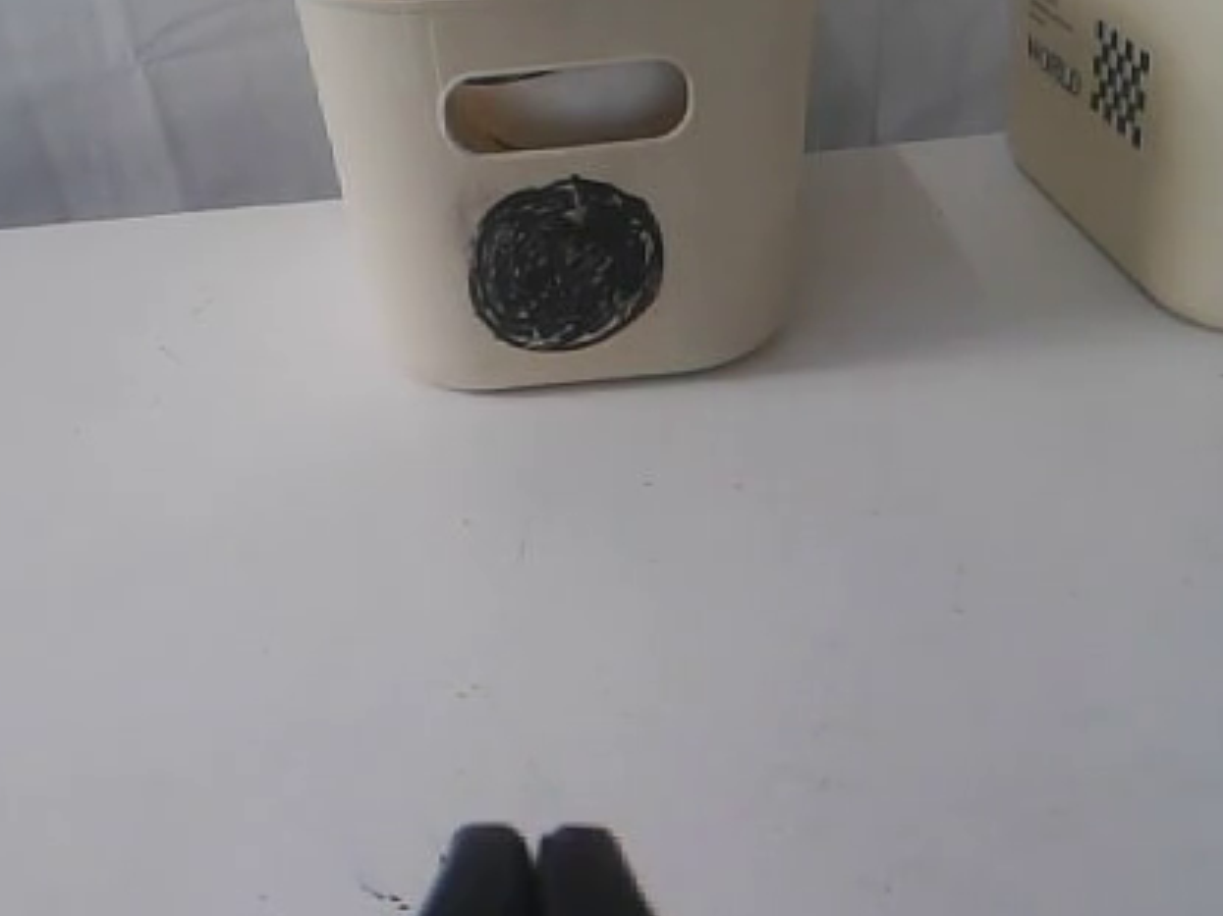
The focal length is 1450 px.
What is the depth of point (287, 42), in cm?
73.7
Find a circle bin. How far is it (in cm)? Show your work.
Pixel: (540, 248)
Edges: (334, 145), (803, 145)
Size in the image = 803 - 334 = 469 px
Physical size: about 15.6 cm
Depth = focal length * physical size / size in the image = 1450 * 15.6 / 469 = 48.2 cm
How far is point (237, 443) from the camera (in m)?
0.521
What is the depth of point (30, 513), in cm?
49.4
